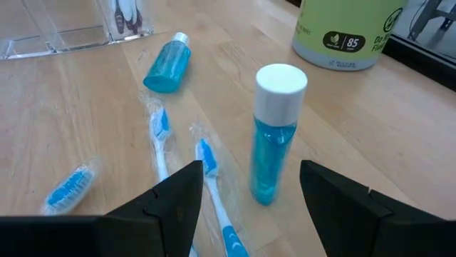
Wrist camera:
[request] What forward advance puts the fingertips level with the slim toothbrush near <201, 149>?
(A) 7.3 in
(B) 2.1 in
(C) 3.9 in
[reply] B
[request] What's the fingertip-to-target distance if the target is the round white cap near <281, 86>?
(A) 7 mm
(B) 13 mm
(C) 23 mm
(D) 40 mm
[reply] D
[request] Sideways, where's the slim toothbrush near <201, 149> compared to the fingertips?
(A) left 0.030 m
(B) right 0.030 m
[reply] A
